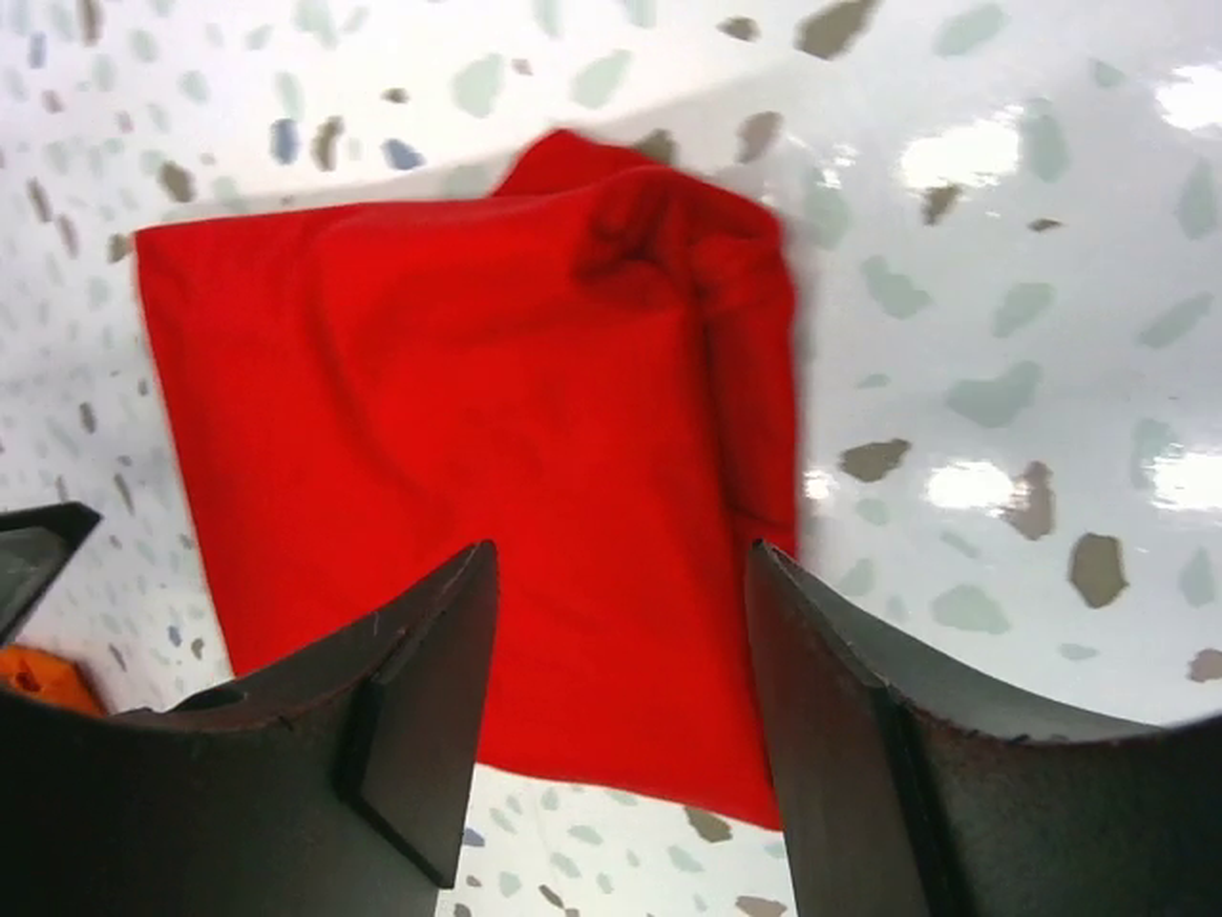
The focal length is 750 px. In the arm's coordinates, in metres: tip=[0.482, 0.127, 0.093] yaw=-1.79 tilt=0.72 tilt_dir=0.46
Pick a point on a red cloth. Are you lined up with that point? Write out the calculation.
Red cloth: pixel (545, 367)
Where the gripper would land, going straight down: (752, 454)
Gap right in the picture: about -0.058 m
Gap up in the picture: about 0.022 m
Picture right, in the arm's axes = (cos(yaw), sin(yaw)) = (cos(-1.79), sin(-1.79)) = (-0.217, -0.976)
Picture up, in the arm's axes = (-sin(yaw), cos(yaw)) = (0.976, -0.217)
Move = gap right * picture right + gap up * picture up = -0.058 * (-0.217, -0.976) + 0.022 * (0.976, -0.217) = (0.034, 0.052) m
Goal = tip + move = (0.482, 0.127) + (0.034, 0.052) = (0.516, 0.179) m
Distance to move = sqrt(0.034^2 + 0.052^2) = 0.062 m
Lined up (within 0.02 m)? 0.062 >= 0.02, so no
